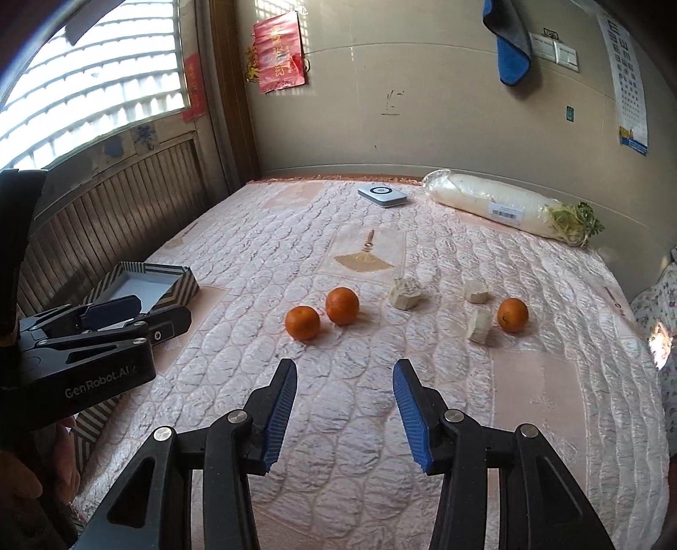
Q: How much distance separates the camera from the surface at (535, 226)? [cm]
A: 32.3 centimetres
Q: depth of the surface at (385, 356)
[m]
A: 0.215 metres
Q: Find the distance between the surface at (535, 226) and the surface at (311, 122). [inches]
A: 27.2 inches
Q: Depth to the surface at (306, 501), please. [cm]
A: 13.3 centimetres
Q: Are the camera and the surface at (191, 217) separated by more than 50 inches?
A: nope
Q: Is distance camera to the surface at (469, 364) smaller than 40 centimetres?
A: yep
